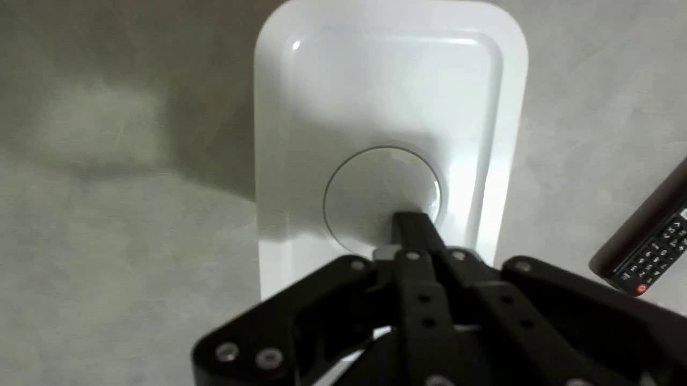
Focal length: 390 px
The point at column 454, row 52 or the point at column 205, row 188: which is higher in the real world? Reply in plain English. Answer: Of the point at column 454, row 52 and the point at column 205, row 188, the point at column 454, row 52 is higher.
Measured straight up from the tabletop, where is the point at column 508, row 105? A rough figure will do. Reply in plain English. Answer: The point at column 508, row 105 is 16 cm above the tabletop.
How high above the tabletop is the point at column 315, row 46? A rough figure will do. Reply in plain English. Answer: Measured up from the tabletop, the point at column 315, row 46 is at 15 cm.
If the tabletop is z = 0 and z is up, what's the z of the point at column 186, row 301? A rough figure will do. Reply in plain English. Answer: Measured up from the tabletop, the point at column 186, row 301 is at 0 cm.
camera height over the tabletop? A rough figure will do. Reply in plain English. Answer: The camera is 31 cm above the tabletop.
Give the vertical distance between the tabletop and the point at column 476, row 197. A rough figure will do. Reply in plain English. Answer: The point at column 476, row 197 is 16 cm above the tabletop.
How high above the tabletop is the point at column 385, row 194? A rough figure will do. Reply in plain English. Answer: Relative to the tabletop, the height of the point at column 385, row 194 is 15 cm.
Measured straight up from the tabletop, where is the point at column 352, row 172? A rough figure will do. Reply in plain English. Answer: The point at column 352, row 172 is 15 cm above the tabletop.
